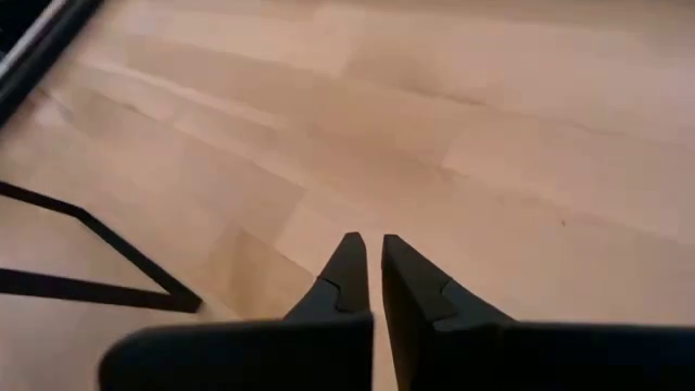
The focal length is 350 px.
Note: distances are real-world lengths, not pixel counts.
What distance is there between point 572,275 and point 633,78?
118 millimetres

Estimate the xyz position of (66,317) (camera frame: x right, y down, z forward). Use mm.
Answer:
(-241, 106, 304)

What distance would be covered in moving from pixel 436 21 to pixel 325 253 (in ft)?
0.63

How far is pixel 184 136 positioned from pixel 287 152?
0.13 m

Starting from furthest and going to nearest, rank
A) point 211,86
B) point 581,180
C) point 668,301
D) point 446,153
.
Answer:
point 211,86 > point 446,153 > point 581,180 > point 668,301

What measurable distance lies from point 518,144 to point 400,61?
0.11m

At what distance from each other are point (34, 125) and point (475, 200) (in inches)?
22.74

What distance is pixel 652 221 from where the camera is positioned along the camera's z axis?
16.7cm

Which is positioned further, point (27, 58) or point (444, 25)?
point (27, 58)

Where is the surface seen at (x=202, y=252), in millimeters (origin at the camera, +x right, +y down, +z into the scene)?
(-110, 44, 271)

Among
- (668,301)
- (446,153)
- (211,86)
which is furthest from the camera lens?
(211,86)

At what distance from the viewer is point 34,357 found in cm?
30.0

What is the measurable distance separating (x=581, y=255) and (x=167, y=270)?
278 mm

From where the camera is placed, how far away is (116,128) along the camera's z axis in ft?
1.29

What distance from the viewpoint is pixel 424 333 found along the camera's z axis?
0.206ft

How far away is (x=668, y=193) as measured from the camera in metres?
0.17

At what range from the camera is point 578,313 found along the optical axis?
16.4 centimetres

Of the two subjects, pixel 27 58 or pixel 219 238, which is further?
pixel 27 58

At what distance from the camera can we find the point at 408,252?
0.298 feet

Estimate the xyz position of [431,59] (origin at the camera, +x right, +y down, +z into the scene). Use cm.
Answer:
(6.2, -9.8, 25.7)

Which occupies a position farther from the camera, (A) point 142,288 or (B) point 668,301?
(A) point 142,288

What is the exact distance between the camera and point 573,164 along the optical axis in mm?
191

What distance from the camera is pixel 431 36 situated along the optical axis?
10.42 inches
